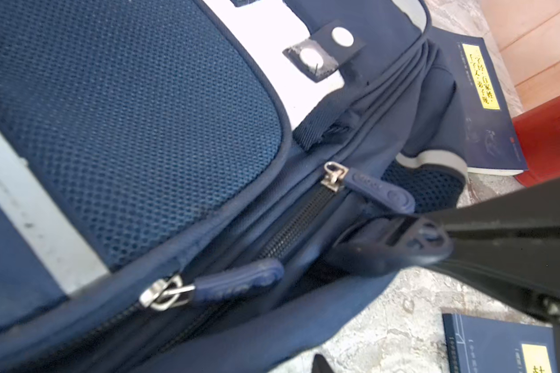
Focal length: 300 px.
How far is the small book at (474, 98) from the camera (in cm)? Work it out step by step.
Actual span: about 19.0 cm
Opposite edges: (453, 33), (500, 175)
Apparent span = sqrt((500 - 453)^2 + (175 - 33)^2) = 150 px
Distance = focal length * actual span / apparent span = 300 * 19.0 / 150 = 38.0 cm
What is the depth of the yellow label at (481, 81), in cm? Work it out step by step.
Actual span: about 9.1 cm
Opposite edges: (470, 44), (491, 109)
Apparent span = sqrt((491 - 470)^2 + (109 - 44)^2) = 68 px
Distance = focal length * actual span / apparent span = 300 * 9.1 / 68 = 40.1 cm
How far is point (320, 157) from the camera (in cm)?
14.0
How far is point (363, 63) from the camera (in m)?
0.179
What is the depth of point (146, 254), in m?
0.083
